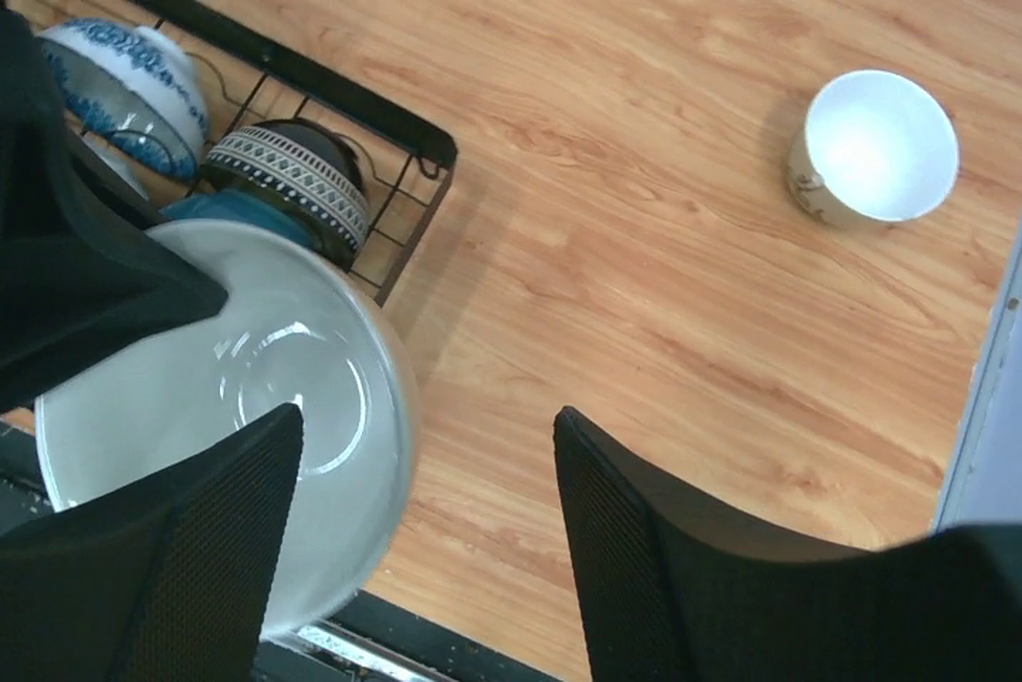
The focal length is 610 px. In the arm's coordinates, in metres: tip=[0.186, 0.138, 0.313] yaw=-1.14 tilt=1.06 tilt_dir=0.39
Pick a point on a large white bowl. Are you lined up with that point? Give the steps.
Large white bowl: pixel (298, 344)
Going straight down, the gripper lands at: (424, 419)
Gap right in the picture ≈ -0.042 m
Gap up in the picture ≈ 0.029 m
Picture right, in the arm's axes = (cos(yaw), sin(yaw)) = (cos(-1.14), sin(-1.14)) = (0.418, -0.909)
Picture up, in the arm's axes = (-sin(yaw), cos(yaw)) = (0.909, 0.418)
Move = gap right · picture right + gap up · picture up = -0.042 · (0.418, -0.909) + 0.029 · (0.909, 0.418) = (0.009, 0.050) m
Goal = tip + move = (0.186, 0.138) + (0.009, 0.050) = (0.195, 0.188) m
Distance to move = √(0.009² + 0.050²) = 0.051 m
Lined up (within 0.02 m)? 0.051 ≥ 0.02, so no
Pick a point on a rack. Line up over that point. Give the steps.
Rack: pixel (290, 88)
Going straight down, the gripper lands at: (424, 419)
Gap right in the picture ≈ -0.096 m
Gap up in the picture ≈ 0.262 m
Picture right, in the arm's axes = (cos(yaw), sin(yaw)) = (cos(-1.14), sin(-1.14)) = (0.418, -0.909)
Picture up, in the arm's axes = (-sin(yaw), cos(yaw)) = (0.909, 0.418)
Move = gap right · picture right + gap up · picture up = -0.096 · (0.418, -0.909) + 0.262 · (0.909, 0.418) = (0.198, 0.197) m
Goal = tip + move = (0.186, 0.138) + (0.198, 0.197) = (0.384, 0.335) m
Distance to move = √(0.198² + 0.197²) = 0.279 m
Lined up to begin with (within 0.02 m)? 0.279 ≥ 0.02, so no
